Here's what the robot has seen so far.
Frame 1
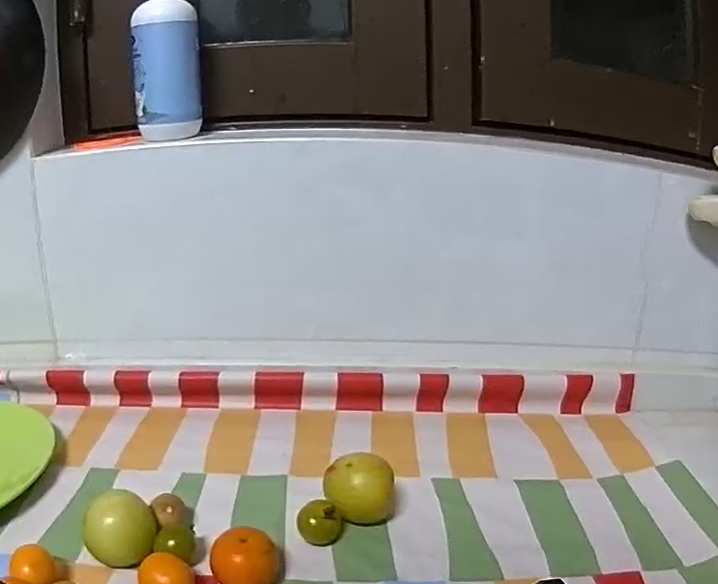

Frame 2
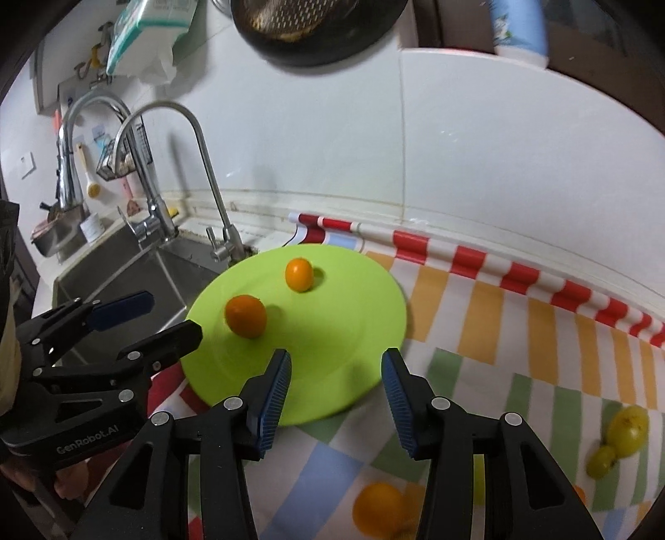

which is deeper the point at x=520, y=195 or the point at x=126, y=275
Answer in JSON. {"estimate": "point at x=126, y=275"}
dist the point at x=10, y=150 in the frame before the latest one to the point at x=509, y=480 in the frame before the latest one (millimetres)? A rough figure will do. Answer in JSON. {"estimate_mm": 528}
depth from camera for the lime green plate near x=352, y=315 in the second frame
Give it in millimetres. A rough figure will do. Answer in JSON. {"estimate_mm": 241}
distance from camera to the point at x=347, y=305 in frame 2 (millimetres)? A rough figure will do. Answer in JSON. {"estimate_mm": 251}
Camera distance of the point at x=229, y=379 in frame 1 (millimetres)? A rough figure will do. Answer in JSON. {"estimate_mm": 531}
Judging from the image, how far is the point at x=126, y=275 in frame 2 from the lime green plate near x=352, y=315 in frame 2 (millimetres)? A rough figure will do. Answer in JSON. {"estimate_mm": 497}
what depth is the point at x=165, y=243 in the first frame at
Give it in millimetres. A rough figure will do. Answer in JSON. {"estimate_mm": 522}
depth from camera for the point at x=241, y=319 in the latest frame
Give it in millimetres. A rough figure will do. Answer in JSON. {"estimate_mm": 211}
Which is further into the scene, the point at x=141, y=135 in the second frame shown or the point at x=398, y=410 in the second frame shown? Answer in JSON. {"estimate": "point at x=141, y=135 in the second frame shown"}
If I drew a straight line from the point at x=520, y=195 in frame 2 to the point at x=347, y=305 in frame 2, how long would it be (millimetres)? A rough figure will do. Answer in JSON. {"estimate_mm": 216}
